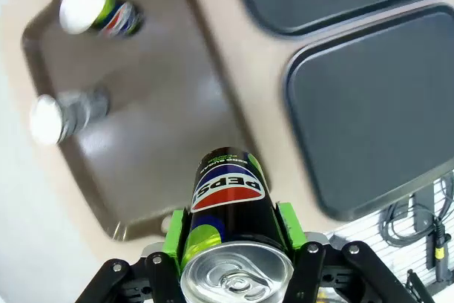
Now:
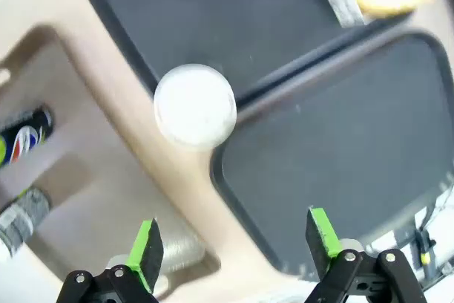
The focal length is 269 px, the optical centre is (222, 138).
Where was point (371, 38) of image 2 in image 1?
[411, 5]
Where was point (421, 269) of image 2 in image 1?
[433, 268]
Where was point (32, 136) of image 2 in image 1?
[126, 20]
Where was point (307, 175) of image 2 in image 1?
[359, 106]
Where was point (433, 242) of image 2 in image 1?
[448, 237]
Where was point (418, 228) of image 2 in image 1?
[436, 217]
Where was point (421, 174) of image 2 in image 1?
[449, 133]
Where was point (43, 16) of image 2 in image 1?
out of view
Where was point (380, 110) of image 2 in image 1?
[417, 62]
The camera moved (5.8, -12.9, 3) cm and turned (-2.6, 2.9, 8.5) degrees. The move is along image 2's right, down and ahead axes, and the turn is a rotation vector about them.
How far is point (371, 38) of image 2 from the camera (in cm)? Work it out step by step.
Same point in image 1: (411, 5)
Lens distortion: too large to triangulate
Estimated depth ≈ 25.3 cm
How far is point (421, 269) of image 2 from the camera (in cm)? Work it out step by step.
Same point in image 1: (433, 268)
Lens distortion: too large to triangulate
Estimated depth ≈ 58.6 cm
